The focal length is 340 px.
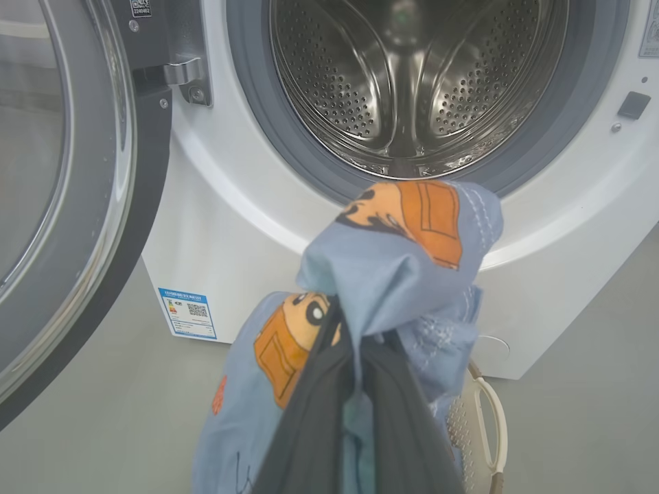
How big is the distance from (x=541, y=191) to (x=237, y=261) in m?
0.353

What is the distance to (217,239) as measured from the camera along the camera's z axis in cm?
40.9

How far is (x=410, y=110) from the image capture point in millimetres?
592

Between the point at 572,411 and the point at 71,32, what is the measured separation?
75.2 centimetres

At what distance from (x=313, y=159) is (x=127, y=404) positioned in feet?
1.357

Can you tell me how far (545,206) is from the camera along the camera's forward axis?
34.2cm

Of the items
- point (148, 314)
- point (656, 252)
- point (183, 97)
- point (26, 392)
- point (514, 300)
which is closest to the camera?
point (26, 392)

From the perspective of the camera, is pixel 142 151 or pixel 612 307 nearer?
pixel 142 151

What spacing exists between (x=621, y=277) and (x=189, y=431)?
1003 millimetres

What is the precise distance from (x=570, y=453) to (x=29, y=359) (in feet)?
2.110

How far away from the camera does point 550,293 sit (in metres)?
0.404

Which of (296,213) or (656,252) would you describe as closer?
(296,213)

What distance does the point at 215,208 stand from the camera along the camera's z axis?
381mm

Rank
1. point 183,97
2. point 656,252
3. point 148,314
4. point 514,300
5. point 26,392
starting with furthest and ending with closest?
point 656,252, point 148,314, point 514,300, point 183,97, point 26,392

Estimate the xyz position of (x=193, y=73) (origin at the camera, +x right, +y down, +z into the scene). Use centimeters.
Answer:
(-11.4, -14.6, 29.2)

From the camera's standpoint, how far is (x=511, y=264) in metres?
0.381

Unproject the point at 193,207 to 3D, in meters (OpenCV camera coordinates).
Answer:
(-0.146, -0.042, 0.383)

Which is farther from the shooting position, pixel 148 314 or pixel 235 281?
pixel 148 314

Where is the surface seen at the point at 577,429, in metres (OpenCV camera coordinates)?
(0.391, 0.290, 0.496)

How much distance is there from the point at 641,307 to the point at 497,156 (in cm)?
72.0

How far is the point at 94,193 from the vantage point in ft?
0.827

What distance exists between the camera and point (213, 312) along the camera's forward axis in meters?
0.494

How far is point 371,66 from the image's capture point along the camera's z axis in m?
0.555
